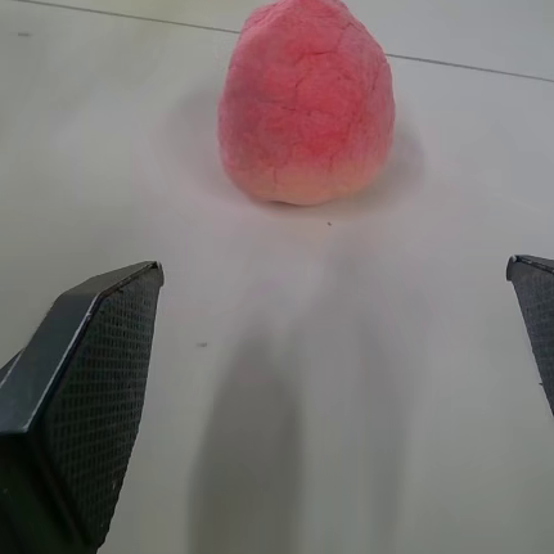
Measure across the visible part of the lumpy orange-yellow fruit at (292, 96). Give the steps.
Actual span ≈ 5.3 cm
Endpoints: (223, 96), (392, 96)
Apparent span = 392 - 223 = 169 px
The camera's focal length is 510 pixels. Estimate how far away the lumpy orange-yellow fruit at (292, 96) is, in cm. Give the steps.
Depth = focal length * actual span / apparent span = 510 * 5.3 / 169 = 16.0 cm
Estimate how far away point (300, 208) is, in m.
0.177
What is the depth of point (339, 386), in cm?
12.9
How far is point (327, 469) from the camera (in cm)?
11.4
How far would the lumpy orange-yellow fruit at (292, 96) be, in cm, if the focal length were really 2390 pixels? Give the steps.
Depth = focal length * actual span / apparent span = 2390 * 5.3 / 169 = 75.0 cm
